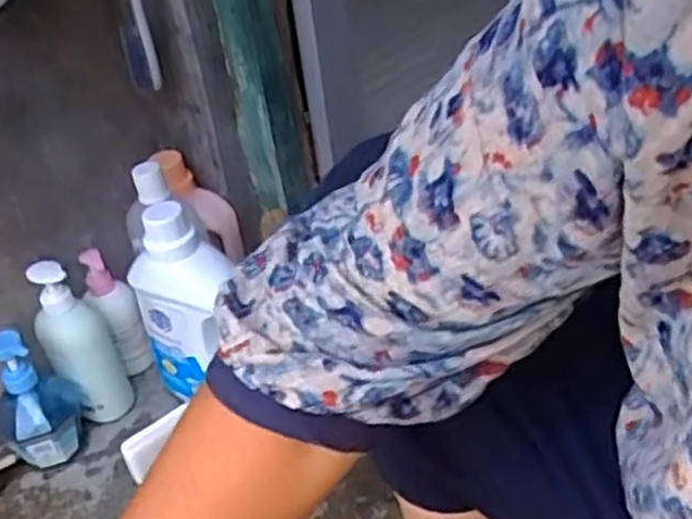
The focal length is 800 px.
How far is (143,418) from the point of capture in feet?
3.285

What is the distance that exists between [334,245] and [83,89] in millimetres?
753

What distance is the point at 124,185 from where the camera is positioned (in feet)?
3.541

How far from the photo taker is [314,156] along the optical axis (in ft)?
3.823

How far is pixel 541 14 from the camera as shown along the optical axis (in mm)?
264

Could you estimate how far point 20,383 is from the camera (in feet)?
2.915

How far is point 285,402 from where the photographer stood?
0.331 m

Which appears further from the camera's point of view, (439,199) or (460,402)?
(460,402)

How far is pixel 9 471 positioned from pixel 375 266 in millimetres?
821

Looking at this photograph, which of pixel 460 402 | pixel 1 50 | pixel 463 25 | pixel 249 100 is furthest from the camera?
pixel 463 25

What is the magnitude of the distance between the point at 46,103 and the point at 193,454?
2.343 feet

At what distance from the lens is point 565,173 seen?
269mm

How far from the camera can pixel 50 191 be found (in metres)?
0.989

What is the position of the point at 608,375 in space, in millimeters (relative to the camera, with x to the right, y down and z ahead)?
(149, 66, 466)

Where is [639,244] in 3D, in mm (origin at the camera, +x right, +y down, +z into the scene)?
(97, -5, 274)

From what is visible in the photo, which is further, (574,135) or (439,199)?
(439,199)

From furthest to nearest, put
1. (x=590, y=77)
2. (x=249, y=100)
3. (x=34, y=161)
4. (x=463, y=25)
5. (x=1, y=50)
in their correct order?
(x=463, y=25) > (x=249, y=100) > (x=34, y=161) > (x=1, y=50) > (x=590, y=77)

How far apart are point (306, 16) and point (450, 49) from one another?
34.9cm

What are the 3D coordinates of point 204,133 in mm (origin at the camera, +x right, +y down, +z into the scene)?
(-188, -168, 1060)

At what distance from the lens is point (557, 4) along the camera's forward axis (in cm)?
25.9

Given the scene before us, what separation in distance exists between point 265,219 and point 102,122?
256 millimetres

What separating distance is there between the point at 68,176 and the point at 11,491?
0.391 metres
